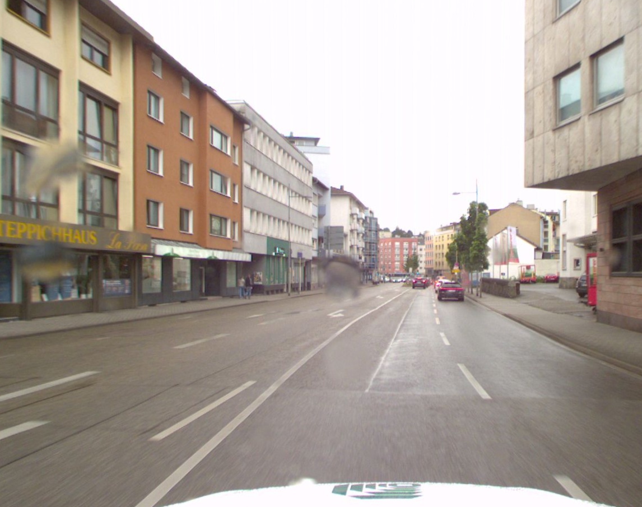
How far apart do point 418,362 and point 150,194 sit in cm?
2169

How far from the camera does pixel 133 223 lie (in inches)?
1067

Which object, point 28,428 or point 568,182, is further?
point 568,182

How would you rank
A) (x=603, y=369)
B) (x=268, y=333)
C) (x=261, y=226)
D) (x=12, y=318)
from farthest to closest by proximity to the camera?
(x=261, y=226) → (x=12, y=318) → (x=268, y=333) → (x=603, y=369)

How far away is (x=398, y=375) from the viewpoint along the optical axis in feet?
28.8

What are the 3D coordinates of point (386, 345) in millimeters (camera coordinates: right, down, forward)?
(1619, 2187, 12875)

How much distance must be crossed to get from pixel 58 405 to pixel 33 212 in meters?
16.1

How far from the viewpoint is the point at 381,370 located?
366 inches

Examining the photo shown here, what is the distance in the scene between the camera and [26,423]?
614 centimetres

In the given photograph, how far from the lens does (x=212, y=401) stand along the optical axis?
276 inches

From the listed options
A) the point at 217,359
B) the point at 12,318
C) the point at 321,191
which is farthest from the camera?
the point at 321,191

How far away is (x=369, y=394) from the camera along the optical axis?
7420mm

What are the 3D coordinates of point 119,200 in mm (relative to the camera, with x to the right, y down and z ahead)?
(-9097, -2377, 26076)

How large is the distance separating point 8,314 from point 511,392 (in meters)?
18.1

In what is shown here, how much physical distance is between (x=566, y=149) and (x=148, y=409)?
13934 mm

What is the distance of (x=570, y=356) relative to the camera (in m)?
11.0

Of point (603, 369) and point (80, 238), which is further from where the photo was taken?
point (80, 238)

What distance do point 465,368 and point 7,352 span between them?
404 inches

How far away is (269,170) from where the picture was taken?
47971 millimetres

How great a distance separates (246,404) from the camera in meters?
6.82

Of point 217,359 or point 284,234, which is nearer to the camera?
point 217,359

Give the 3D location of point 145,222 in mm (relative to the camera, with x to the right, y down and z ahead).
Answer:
(-8538, -1479, 27983)

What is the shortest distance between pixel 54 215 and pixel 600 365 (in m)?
20.2
